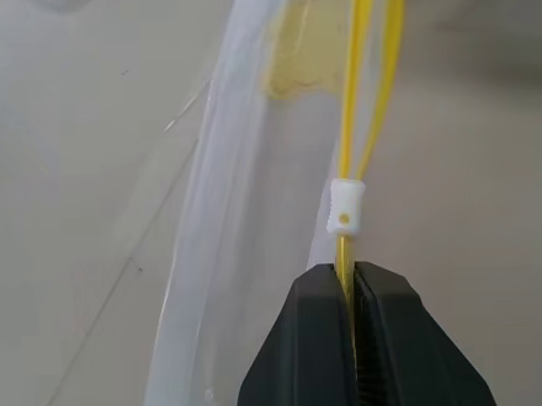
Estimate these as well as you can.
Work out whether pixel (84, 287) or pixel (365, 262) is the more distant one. pixel (84, 287)
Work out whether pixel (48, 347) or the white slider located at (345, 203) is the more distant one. pixel (48, 347)
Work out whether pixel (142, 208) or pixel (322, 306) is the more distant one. pixel (142, 208)
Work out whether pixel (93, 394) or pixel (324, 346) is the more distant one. pixel (93, 394)
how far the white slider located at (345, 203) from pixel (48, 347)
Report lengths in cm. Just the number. 17.8
